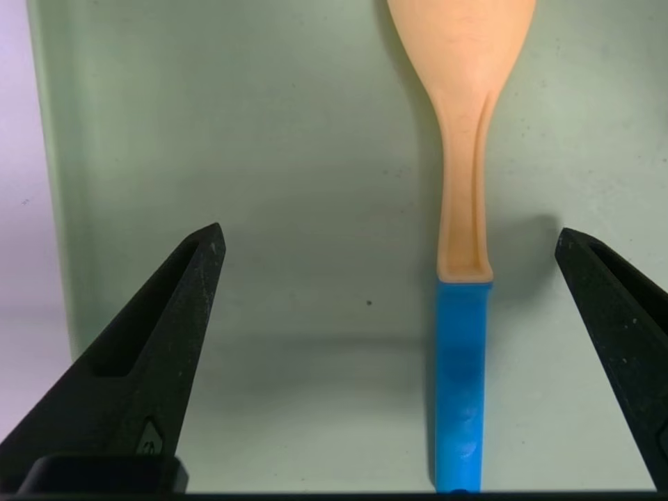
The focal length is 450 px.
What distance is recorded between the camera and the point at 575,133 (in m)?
0.125

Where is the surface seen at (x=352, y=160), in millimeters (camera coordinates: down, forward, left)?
(-26, 132, -6)

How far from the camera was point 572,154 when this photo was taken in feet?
0.412

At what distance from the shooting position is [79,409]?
0.224 feet

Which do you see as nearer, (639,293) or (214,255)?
(639,293)

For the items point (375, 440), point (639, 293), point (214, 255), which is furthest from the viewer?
point (375, 440)

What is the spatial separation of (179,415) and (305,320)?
2.18 inches

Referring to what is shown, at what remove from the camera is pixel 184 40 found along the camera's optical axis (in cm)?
13.1

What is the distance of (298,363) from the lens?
5.63 inches

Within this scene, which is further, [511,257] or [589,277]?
[511,257]

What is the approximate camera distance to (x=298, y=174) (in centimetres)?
13.4

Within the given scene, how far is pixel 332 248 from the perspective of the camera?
13.7 centimetres

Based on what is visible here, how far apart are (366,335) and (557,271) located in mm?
61

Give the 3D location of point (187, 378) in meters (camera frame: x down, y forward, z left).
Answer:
(0.027, 0.096, 0.031)

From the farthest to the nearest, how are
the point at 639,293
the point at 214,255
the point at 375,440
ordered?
the point at 375,440 > the point at 214,255 > the point at 639,293

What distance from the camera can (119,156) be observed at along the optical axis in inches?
5.45

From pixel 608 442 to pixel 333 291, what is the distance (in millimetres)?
100

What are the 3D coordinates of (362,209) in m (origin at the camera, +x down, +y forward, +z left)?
(-0.012, 0.134, -0.009)

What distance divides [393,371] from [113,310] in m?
0.092

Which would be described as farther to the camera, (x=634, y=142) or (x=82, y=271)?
(x=82, y=271)

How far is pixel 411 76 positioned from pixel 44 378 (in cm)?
15.4

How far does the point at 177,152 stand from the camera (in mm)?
137
